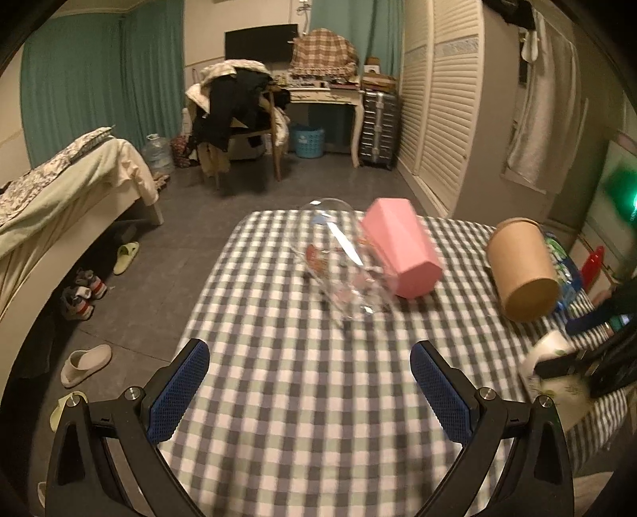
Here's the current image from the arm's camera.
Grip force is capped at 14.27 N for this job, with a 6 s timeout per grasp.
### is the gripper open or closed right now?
The gripper is open.

### Could you check if the pink faceted cup @ x=402, y=250 is closer to the camera than 11 in? Yes or no?
Yes.

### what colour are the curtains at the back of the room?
teal green

### Based on this photo, what's the distance between the pink faceted cup @ x=402, y=250 and the surface at x=151, y=362?
As the crow flies, the pink faceted cup @ x=402, y=250 to the surface at x=151, y=362 is 34.0 in.

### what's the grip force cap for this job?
14.27 N

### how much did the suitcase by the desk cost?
can't tell from the photo

